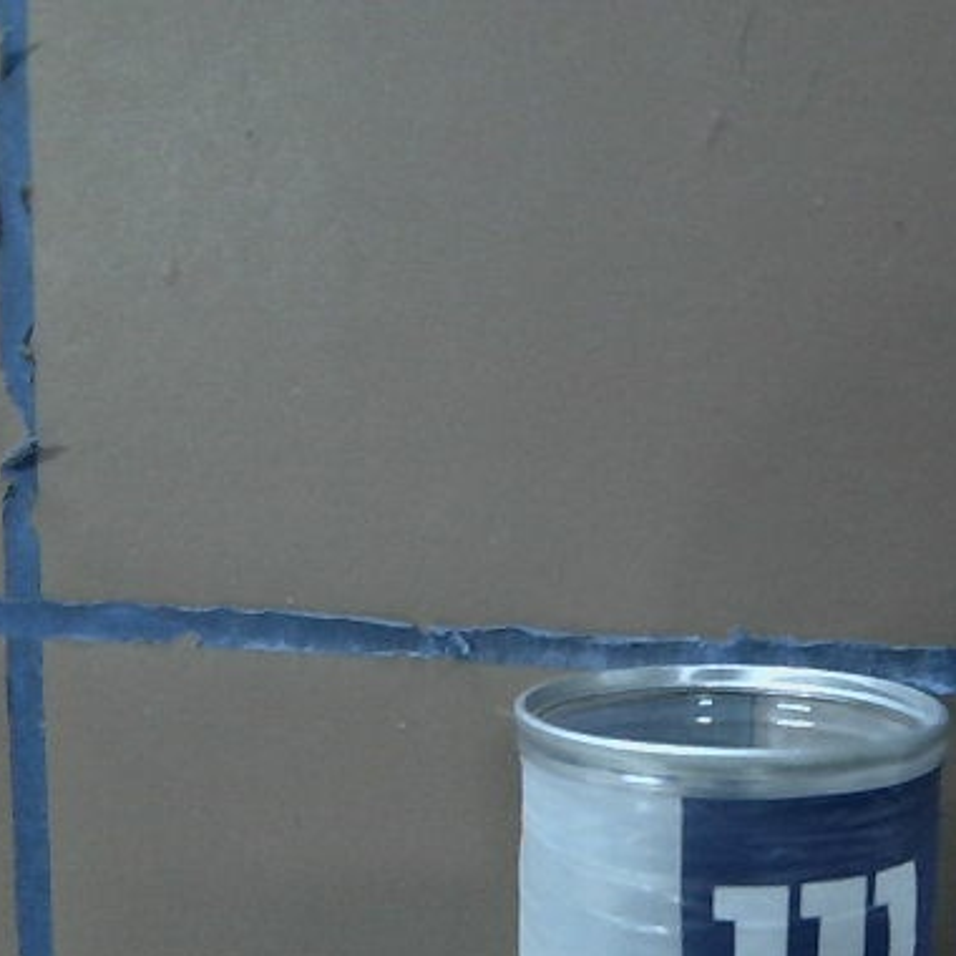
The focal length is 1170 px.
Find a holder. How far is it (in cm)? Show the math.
Location: (728, 942)
Edges: (519, 937), (932, 937)
Apparent span = 932 - 519 = 413 px
Real span ~ 6.8 cm
Depth = focal length * real span / apparent span = 1170 * 6.8 / 413 = 19.3 cm
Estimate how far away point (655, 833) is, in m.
0.177
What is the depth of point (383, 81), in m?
0.251
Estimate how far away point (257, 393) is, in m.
0.264
